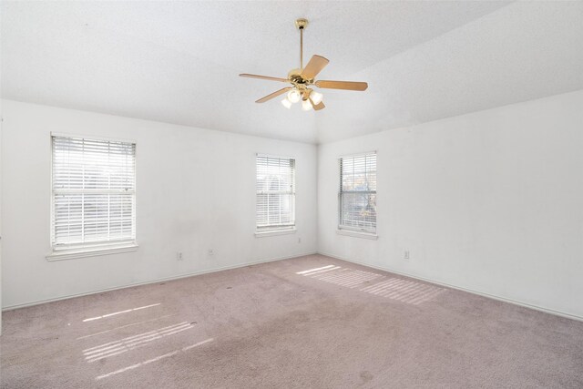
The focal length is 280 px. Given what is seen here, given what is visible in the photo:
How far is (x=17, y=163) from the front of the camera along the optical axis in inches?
131

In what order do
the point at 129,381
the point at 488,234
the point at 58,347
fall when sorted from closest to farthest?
the point at 129,381, the point at 58,347, the point at 488,234

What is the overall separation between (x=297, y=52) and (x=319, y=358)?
116 inches

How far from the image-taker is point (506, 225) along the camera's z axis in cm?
351

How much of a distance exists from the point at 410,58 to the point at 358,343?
9.95 feet

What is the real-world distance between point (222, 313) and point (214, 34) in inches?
114

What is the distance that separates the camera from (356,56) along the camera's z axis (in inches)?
124

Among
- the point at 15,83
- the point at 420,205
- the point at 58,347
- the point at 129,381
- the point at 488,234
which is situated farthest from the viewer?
the point at 420,205

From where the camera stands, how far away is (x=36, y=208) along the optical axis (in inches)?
135

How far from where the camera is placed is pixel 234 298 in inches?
143

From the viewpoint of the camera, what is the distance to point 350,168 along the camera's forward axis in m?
5.58

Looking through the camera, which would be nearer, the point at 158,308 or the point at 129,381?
the point at 129,381

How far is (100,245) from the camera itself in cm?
388

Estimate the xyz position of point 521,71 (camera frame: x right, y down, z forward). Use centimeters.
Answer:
(241, -129, 296)

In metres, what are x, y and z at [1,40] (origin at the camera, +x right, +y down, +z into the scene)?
(-2.66, -1.41, 2.60)

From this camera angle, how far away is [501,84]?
3195mm

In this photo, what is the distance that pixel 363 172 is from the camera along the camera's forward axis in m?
5.30

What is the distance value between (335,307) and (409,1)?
3.11m

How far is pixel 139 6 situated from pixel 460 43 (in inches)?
116

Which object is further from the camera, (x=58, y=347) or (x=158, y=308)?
(x=158, y=308)

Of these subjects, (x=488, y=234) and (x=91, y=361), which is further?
(x=488, y=234)

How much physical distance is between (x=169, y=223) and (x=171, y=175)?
75 centimetres

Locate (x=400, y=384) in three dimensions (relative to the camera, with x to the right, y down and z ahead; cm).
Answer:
(77, 135, 201)
